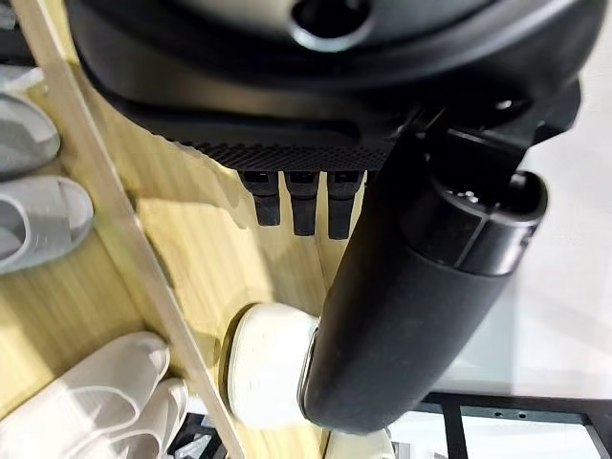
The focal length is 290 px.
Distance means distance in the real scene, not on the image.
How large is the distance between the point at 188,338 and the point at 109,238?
386 millimetres

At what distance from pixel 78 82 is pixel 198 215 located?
0.072 m

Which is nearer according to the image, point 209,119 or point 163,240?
point 209,119

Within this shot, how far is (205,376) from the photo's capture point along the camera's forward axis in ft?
0.528

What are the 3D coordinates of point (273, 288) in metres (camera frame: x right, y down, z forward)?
(-0.036, 0.037, 0.228)

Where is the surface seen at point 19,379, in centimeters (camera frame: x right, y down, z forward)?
(-34.0, 15.6, 32.0)

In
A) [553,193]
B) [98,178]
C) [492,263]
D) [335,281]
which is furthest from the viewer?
[553,193]

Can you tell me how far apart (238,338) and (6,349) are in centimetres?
33.9

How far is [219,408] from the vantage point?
0.169 meters

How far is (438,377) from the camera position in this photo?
7.0cm

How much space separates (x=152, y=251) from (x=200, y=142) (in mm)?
88

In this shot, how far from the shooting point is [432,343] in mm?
61

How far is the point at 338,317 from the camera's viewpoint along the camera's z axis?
0.070m

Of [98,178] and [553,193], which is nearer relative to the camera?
[98,178]

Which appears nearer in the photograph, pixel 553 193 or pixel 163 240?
pixel 163 240

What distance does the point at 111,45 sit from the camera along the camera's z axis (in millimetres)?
42

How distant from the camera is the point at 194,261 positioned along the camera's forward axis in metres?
0.154

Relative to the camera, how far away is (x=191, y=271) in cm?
15.1

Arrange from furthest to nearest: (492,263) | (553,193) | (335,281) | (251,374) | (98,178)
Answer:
(553,193), (251,374), (98,178), (335,281), (492,263)

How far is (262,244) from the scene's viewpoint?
215 mm

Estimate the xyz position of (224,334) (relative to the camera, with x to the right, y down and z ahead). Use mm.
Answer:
(-57, 55, 172)

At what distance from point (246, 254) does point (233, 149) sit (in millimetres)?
132

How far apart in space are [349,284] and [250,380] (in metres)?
0.132
